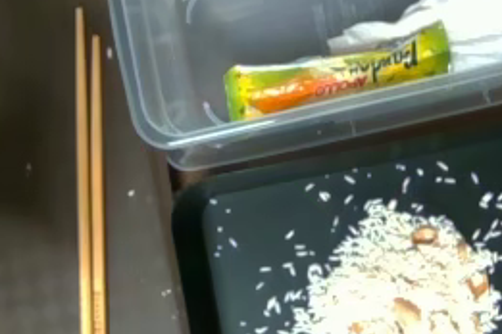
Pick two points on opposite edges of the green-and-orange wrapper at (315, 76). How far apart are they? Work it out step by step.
Physical size ≈ 13.1 cm
Endpoints: (227, 96), (447, 48)
Size in pixels = √((447 - 227)² + (96 - 48)²) = 225 px
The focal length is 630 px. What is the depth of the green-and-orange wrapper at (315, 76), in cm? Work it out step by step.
Distance = focal length × physical size / size in pixels = 630 × 13.1 / 225 = 36.7 cm
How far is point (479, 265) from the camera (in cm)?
36.7
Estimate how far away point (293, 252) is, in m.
0.384
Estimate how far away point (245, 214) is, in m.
0.391
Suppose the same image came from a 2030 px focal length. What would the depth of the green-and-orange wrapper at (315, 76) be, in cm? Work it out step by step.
Distance = focal length × physical size / size in pixels = 2030 × 13.1 / 225 = 118.2 cm
